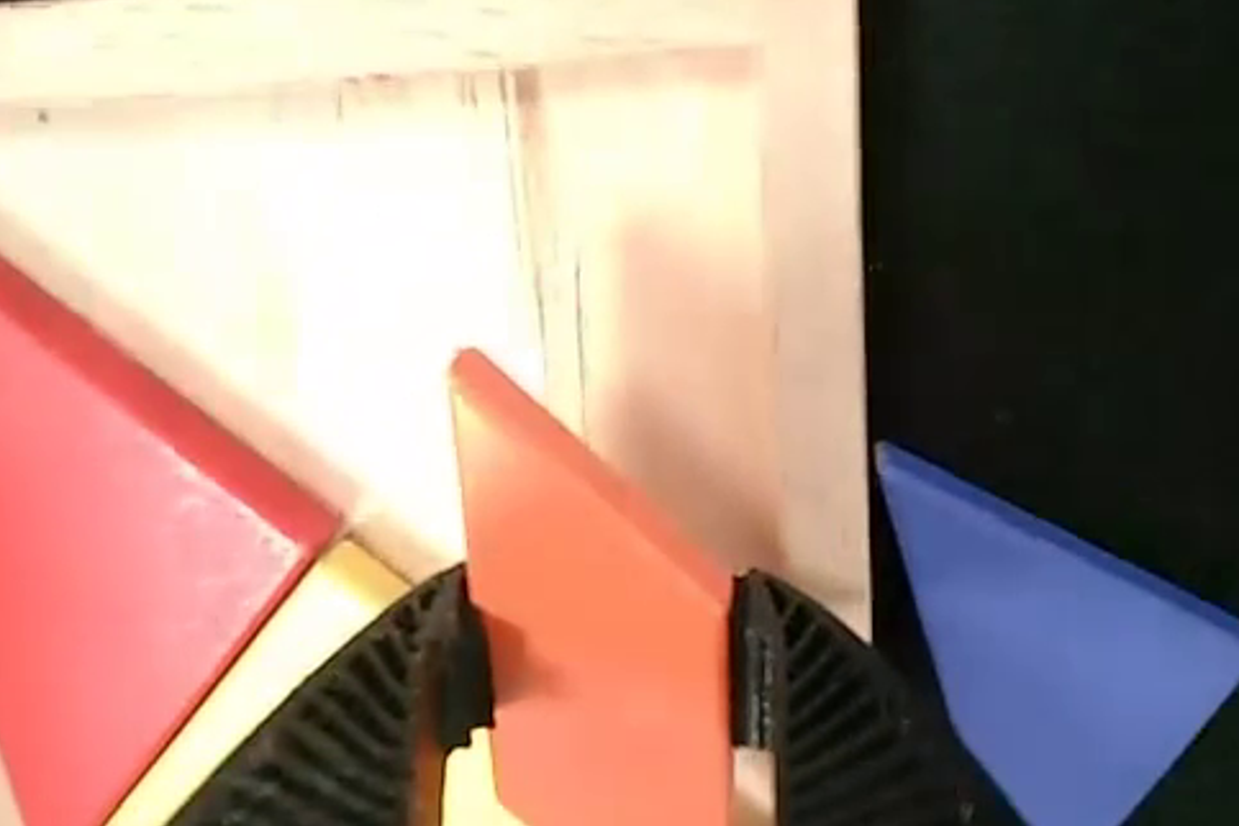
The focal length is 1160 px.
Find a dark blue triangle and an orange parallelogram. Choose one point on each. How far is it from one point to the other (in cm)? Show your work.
Dark blue triangle: pixel (1055, 645), depth ≈ 13.2 cm
Orange parallelogram: pixel (604, 709), depth ≈ 12.5 cm
Difference across the image ≈ 5.1 cm
Depth difference = 13.2 - 12.5 = 0.7 cm
Total distance = √(difference across the image² + depth difference²) = √(5.1² + 0.7²) = 5.1 cm
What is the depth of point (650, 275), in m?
0.126
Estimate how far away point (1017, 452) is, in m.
0.131
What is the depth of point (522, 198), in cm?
12.5
